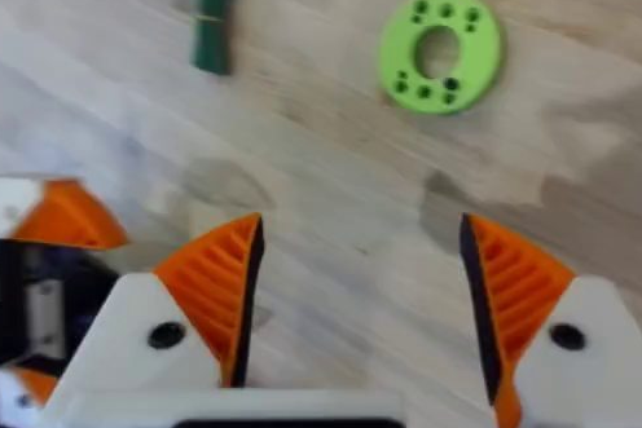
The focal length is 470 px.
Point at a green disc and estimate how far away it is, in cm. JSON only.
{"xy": [442, 8], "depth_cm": 33.7}
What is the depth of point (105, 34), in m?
0.485
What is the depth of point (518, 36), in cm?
33.6
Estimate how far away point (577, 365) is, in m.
0.123
